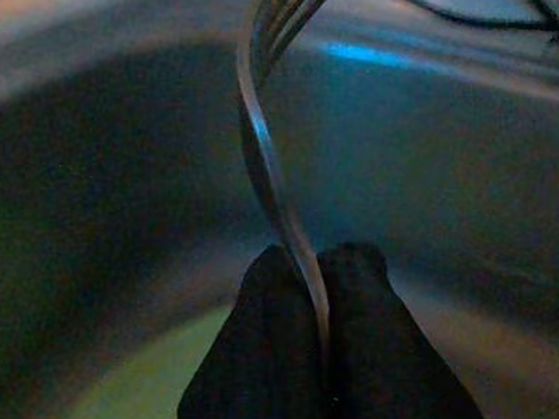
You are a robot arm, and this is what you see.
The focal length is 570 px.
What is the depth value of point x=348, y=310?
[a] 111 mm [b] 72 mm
b
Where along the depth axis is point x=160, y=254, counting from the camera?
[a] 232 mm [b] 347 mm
b
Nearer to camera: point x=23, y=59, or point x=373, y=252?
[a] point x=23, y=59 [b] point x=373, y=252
b
